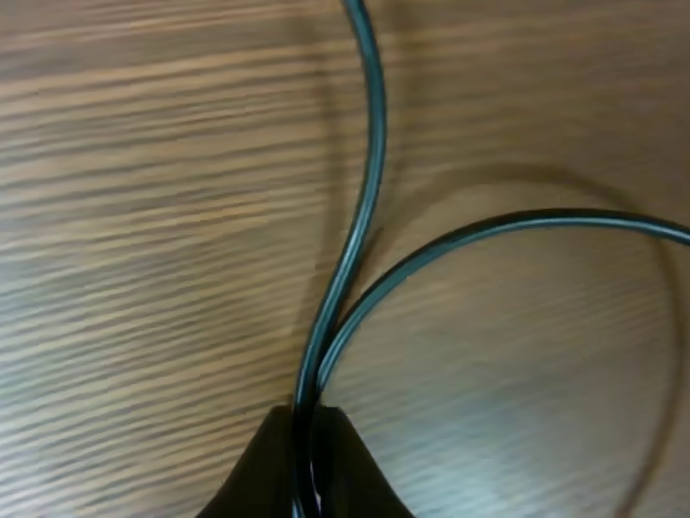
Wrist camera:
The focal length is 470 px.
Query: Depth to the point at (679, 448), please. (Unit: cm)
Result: 12.3
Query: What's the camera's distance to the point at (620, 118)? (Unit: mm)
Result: 116
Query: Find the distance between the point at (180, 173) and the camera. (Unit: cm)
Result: 9.2
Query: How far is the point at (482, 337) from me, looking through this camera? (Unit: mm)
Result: 109
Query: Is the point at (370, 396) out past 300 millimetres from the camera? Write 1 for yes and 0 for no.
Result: 0
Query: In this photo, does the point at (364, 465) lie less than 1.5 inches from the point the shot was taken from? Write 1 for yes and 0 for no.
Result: 0
